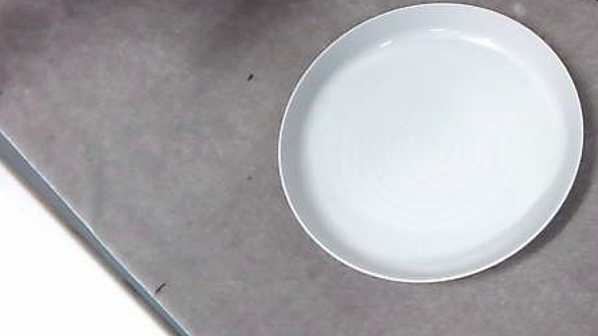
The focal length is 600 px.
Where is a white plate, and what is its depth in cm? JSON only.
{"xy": [432, 141], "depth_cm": 38.1}
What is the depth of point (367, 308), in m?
0.361
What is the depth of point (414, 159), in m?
0.380
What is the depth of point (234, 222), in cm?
39.6
